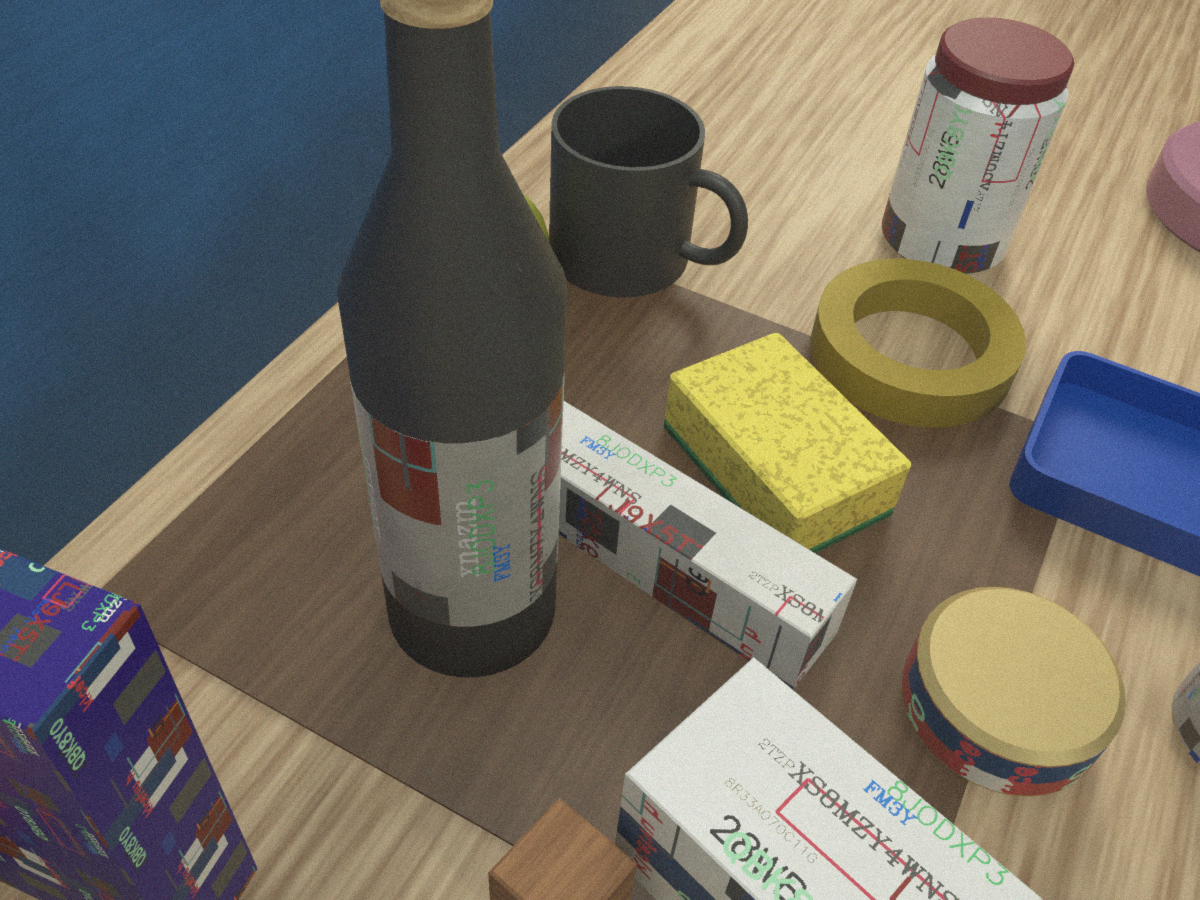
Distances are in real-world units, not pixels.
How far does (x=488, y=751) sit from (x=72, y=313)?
0.536 metres

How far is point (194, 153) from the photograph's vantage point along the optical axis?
85.9 centimetres

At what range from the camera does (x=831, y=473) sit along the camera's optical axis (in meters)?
0.521

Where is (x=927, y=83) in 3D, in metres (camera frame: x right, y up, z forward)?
(0.185, 0.207, 0.632)

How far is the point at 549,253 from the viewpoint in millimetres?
363

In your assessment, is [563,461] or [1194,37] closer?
[563,461]

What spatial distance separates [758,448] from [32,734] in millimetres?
343

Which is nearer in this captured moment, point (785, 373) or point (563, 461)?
point (563, 461)

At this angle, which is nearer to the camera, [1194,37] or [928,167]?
[928,167]

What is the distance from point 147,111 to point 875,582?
0.612m

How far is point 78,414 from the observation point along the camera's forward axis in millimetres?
857

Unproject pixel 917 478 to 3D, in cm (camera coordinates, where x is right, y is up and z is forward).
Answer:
(16.4, -1.5, 57.5)

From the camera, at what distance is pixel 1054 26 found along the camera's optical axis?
0.925 m

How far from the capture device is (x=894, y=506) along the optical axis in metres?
0.551

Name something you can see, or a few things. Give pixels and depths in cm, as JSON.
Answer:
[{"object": "can", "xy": [1012, 691], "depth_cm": 45.2}]

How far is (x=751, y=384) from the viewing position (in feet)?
1.833

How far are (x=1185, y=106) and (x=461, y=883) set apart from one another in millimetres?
780

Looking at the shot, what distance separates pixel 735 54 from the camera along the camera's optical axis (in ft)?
2.842
